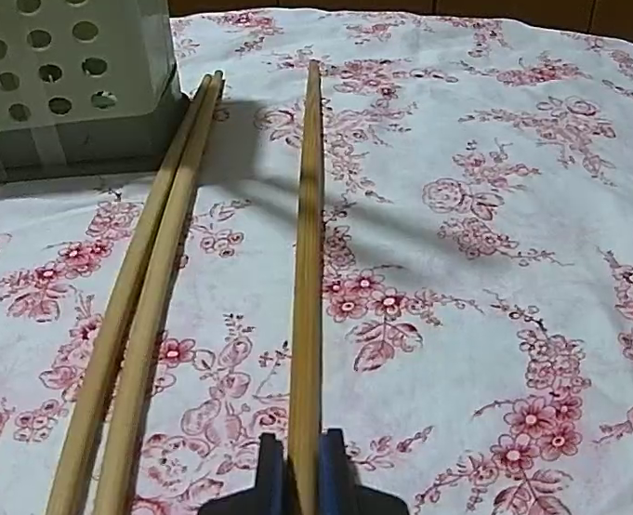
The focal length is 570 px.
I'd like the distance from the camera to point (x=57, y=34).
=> About 17.4 centimeters.
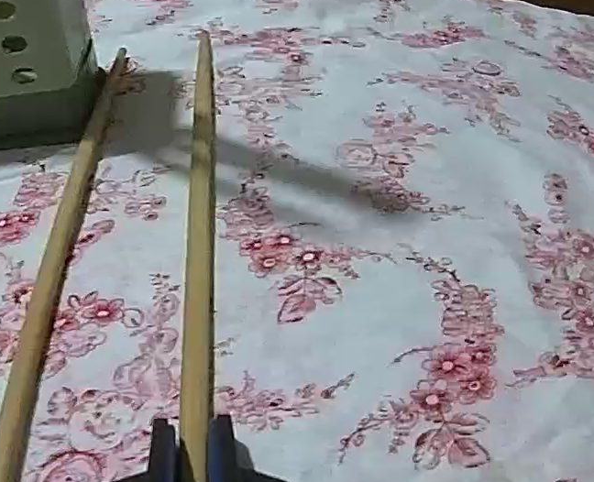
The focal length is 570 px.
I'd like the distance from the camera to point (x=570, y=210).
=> About 19.7 centimeters.
